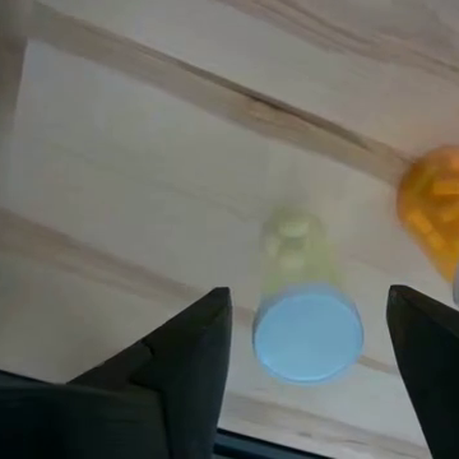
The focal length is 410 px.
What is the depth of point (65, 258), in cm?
15.9
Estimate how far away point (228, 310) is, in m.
0.10
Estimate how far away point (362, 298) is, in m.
0.17
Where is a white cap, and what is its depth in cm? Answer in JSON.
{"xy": [309, 333], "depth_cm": 9.4}
